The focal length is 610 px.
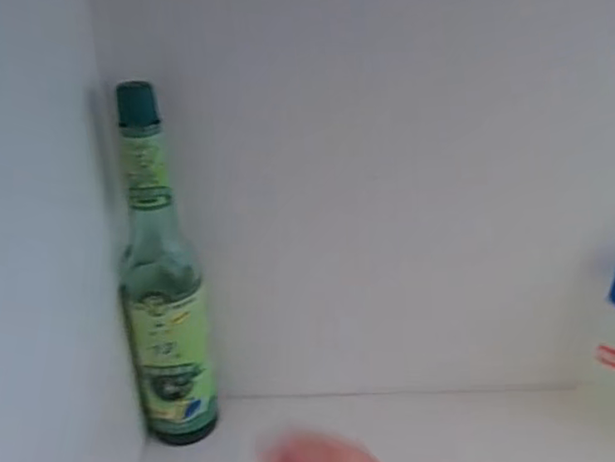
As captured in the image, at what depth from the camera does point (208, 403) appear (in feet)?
1.388

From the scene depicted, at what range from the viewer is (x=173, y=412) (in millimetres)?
407

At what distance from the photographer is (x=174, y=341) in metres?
0.389

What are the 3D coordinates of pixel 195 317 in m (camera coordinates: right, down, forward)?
(-0.072, 0.055, 0.391)

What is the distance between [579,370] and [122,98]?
36.8cm

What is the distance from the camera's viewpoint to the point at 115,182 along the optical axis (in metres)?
0.381

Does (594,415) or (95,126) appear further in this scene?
(594,415)

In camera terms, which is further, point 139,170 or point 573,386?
point 573,386

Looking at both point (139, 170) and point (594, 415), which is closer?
point (139, 170)

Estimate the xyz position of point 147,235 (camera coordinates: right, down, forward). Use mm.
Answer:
(-99, 3, 377)

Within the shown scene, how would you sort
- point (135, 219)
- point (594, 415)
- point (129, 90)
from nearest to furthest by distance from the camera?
point (129, 90)
point (135, 219)
point (594, 415)

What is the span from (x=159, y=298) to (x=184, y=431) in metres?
0.106

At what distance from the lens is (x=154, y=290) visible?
0.375 meters

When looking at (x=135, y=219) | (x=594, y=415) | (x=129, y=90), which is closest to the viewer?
(x=129, y=90)

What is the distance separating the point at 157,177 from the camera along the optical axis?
354mm

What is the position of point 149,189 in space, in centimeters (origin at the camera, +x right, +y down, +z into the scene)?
(-9.1, -2.4, 35.4)

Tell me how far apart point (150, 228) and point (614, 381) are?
1.121ft

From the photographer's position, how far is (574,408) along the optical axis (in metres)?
0.444

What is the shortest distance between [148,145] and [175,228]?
0.184 ft

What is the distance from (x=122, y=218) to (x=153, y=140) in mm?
64

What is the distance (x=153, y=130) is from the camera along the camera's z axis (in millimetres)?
350

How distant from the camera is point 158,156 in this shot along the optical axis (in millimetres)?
355

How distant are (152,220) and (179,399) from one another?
12.2 cm
